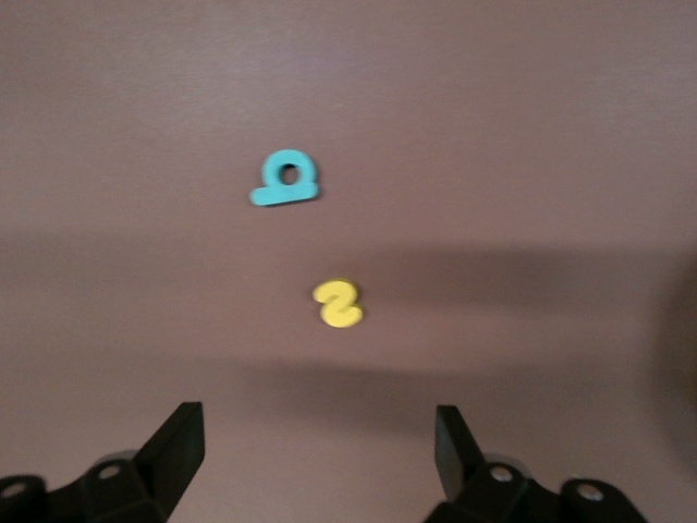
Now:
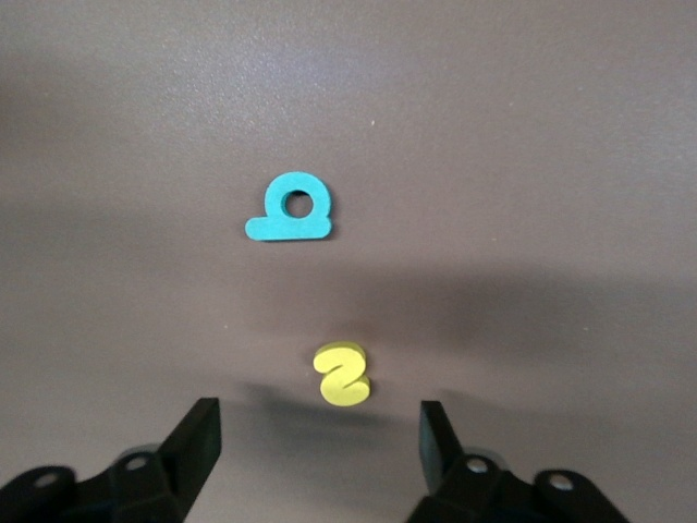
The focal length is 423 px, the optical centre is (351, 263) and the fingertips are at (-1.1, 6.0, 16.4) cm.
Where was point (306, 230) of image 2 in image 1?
[298, 194]
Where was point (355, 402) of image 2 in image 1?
[352, 323]
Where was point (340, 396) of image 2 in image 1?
[338, 319]
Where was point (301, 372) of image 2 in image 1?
[303, 304]
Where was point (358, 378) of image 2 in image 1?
[352, 304]
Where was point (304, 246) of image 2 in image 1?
[297, 207]
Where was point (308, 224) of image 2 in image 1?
[299, 189]
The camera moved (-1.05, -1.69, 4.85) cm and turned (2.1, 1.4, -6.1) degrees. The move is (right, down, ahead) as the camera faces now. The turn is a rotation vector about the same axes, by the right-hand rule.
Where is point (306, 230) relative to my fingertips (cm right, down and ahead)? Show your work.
In image 1: (298, 194)
Lens distortion: small
Corrected for the turn = (298, 194) rotated by (-2.1, -1.4, 6.1) degrees = (295, 204)
Parallax in y = 204 - 230 = -26 px
Pixels from centre = 204 - 263 = -59 px
Depth = (focal length × move down - pixels from centre × move ahead) / parallax = (423 × (-1.69) - (-59) × 4.85) / (-26) = (-714.87 - (-286.15)) / (-26) = -428.72 / (-26) = 16.5 cm
Right of the camera = (x - centre x) × depth / focal length = (306 - 351) × 16.5 / 423 = -1.8 cm
Down from the camera = (y - centre y) × depth / focal length = (230 - 263) × 16.5 / 423 = -1.3 cm
From the fingertips = (right, down, depth) - fingertips = (-1.8, -1.3, 16.5) - (-1.1, 6.0, 16.4) = (-0.7, -7.3, 0.1) cm
Between the fingers? no
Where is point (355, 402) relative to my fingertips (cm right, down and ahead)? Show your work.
In image 1: (352, 323)
Lens distortion: small
Corrected for the turn = (352, 323) rotated by (-2.1, -1.4, 6.1) degrees = (334, 338)
Parallax in y = 338 - 402 = -64 px
Pixels from centre = 338 - 263 = 75 px
Depth = (focal length × move down - pixels from centre × move ahead) / parallax = (423 × (-1.69) - 75 × 4.85) / (-64) = (-714.87 - 363.75) / (-64) = -1078.62 / (-64) = 16.9 cm
Right of the camera = (x - centre x) × depth / focal length = (355 - 351) × 16.9 / 423 = 0.2 cm
Down from the camera = (y - centre y) × depth / focal length = (402 - 263) × 16.9 / 423 = 5.6 cm
From the fingertips = (right, down, depth) - fingertips = (0.2, 5.6, 16.9) - (-1.1, 6.0, 16.4) = (1.3, -0.4, 0.5) cm
Between the fingers? maybe
